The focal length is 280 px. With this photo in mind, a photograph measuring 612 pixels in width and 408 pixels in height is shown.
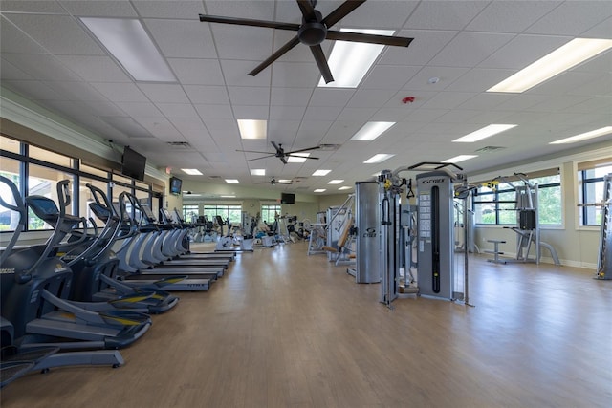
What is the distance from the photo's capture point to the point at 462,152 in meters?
7.38

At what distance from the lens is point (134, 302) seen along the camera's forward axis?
2.92m

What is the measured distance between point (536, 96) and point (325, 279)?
4414mm

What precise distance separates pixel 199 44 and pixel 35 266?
2415 mm

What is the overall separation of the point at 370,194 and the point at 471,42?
2899 mm

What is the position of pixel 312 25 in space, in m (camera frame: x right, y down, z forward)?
(0.05, -1.43, 2.25)

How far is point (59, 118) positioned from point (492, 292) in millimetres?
7582

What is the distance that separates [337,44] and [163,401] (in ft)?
11.2

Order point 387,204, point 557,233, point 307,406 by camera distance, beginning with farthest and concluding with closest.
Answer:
point 557,233
point 387,204
point 307,406

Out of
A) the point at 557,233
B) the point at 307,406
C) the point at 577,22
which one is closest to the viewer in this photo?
the point at 307,406

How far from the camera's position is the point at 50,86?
3734 mm

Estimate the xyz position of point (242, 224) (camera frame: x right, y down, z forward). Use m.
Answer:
(-2.73, 0.86, 12.13)

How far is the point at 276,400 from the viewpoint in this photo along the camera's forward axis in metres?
1.73

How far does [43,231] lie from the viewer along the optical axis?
445cm

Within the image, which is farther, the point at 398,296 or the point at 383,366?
the point at 398,296

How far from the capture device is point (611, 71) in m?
3.42

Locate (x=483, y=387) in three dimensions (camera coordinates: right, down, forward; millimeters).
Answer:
(1184, 1225, 1883)

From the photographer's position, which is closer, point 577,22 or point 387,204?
point 577,22

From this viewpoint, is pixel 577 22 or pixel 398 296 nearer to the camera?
pixel 577 22

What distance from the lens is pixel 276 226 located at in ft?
46.0

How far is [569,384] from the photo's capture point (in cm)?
192

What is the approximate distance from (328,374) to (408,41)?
2.74m

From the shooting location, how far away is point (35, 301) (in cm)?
228
